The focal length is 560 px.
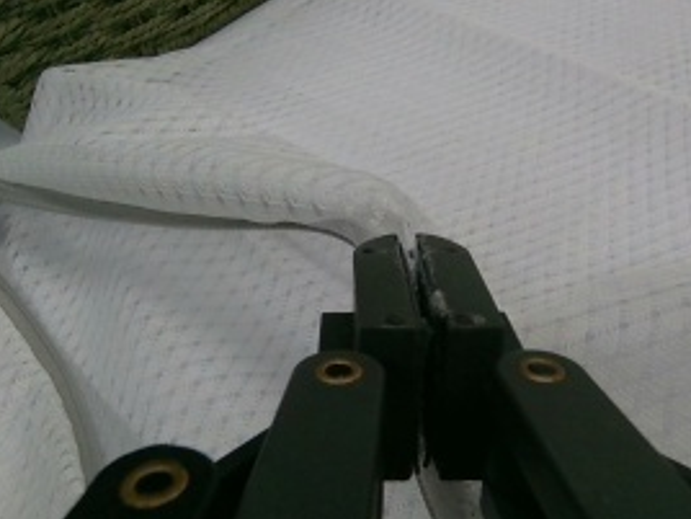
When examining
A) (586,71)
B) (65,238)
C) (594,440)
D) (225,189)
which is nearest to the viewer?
(594,440)

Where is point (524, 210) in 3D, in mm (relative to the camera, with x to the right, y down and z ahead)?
(61, -17, 188)

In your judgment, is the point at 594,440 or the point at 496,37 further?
the point at 496,37

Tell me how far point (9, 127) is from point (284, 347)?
18.5cm

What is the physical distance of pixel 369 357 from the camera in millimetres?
79

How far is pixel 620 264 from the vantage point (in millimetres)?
170

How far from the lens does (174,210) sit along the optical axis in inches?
7.26

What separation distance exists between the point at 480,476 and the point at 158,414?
95 mm

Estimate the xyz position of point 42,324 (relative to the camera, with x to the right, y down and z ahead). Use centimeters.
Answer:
(-9.7, 2.1, 18.4)

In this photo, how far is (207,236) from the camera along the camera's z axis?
18.3cm

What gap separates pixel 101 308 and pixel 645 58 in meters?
0.234

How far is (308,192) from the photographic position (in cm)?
16.5

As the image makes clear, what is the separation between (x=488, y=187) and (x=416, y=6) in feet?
0.426

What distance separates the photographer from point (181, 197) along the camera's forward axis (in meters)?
0.179

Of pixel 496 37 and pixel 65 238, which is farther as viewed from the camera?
pixel 496 37

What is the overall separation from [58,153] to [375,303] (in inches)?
6.17

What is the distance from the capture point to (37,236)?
8.07 inches

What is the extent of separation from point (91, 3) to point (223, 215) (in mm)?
124

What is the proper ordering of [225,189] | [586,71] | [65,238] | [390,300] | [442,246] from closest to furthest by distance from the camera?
[390,300] < [442,246] < [225,189] < [65,238] < [586,71]

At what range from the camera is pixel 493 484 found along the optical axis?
2.98 inches

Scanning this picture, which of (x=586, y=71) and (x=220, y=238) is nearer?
(x=220, y=238)

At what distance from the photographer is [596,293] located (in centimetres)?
16.4

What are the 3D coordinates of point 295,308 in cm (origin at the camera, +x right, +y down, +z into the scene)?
(-1.4, 1.4, 16.5)
